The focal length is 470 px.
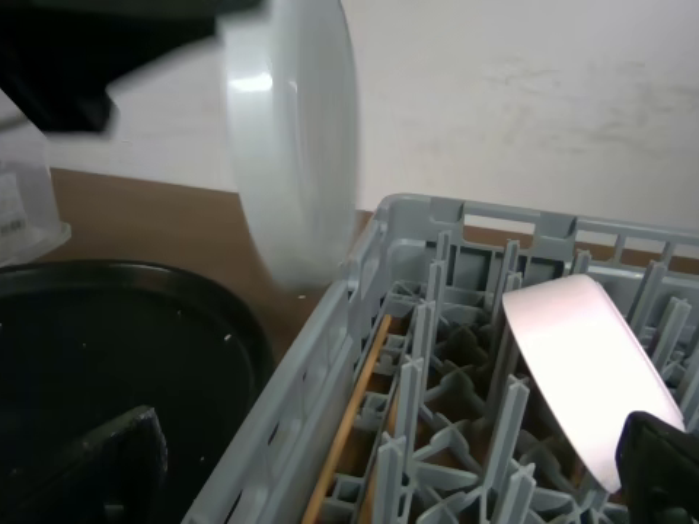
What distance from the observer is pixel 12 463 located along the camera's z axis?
29.3 centimetres

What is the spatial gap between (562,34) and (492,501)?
477mm

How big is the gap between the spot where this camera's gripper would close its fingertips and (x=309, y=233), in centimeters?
14.3

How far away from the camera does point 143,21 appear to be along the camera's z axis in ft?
0.57

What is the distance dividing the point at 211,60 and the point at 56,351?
408mm

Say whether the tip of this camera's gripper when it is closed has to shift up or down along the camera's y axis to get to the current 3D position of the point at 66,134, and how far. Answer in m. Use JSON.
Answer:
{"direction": "up", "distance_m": 0.088}

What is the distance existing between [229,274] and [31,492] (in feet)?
1.44

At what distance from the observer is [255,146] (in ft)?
0.64

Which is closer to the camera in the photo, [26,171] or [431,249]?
[431,249]

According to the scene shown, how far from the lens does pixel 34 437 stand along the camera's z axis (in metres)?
0.31

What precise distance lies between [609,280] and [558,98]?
24.4 cm

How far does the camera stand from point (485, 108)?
0.55m

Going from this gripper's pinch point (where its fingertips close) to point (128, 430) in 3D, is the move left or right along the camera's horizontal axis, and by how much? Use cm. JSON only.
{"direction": "left", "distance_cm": 4.5}

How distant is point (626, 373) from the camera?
21.8 cm

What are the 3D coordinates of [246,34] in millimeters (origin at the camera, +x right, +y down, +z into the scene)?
(-40, -90, 188)

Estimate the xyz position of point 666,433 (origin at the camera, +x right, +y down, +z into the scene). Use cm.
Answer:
(5.4, 2.9, 7.7)

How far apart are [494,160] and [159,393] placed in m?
0.45

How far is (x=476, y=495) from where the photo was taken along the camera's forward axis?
25.3cm

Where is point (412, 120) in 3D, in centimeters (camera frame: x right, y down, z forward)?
(8.0, -17.6, 58.2)

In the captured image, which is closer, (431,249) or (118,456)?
(118,456)

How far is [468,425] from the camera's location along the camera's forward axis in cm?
29.5

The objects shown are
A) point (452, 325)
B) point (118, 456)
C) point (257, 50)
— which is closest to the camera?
point (118, 456)

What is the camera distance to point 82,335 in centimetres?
40.0

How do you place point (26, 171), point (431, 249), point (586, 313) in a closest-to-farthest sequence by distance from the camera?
point (586, 313)
point (431, 249)
point (26, 171)

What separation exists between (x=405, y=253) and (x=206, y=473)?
0.24 m

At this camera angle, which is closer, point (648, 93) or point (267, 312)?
point (267, 312)

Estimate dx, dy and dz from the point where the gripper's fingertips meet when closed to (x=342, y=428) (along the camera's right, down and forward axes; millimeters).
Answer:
(-10, 69, 199)
